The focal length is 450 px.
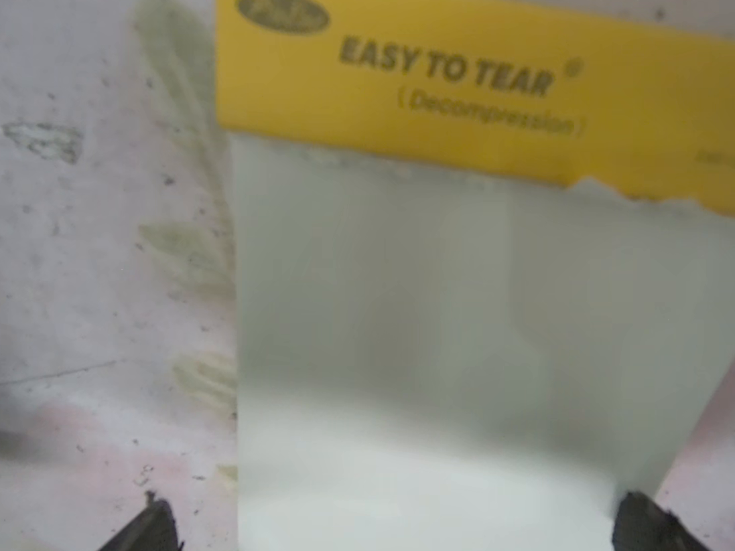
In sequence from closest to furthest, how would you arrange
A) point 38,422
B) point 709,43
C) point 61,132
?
point 709,43 < point 61,132 < point 38,422

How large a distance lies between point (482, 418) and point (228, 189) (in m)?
0.065

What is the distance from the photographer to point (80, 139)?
85mm

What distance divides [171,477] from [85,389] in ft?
0.103

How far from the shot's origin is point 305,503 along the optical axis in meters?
0.110

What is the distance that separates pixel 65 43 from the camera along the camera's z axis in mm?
78

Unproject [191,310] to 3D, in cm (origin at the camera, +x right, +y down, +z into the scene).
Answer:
(-3.8, 0.7, 10.0)

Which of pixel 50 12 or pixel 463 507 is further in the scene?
pixel 463 507

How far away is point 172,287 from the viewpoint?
0.320 feet

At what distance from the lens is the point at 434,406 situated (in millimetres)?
92

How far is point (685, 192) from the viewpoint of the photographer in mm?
66

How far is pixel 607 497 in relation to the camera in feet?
0.320

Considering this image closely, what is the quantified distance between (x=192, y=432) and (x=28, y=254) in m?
0.052

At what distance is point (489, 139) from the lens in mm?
66

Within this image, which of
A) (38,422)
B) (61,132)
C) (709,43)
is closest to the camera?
(709,43)

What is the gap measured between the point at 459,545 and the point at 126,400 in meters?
0.087

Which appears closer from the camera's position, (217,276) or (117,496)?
(217,276)

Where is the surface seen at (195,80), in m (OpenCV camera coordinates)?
(-0.029, -0.031, 0.078)

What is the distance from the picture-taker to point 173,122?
82 mm

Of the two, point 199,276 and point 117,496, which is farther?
point 117,496

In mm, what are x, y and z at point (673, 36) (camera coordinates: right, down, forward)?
(44, -32, 62)

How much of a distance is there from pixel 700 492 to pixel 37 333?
0.533 ft

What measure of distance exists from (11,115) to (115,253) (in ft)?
0.093
